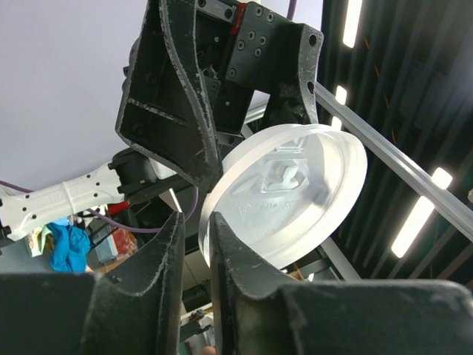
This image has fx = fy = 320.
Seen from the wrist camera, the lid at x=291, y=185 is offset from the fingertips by 5.0 centimetres to the right.
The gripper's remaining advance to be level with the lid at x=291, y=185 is 2.4 centimetres.
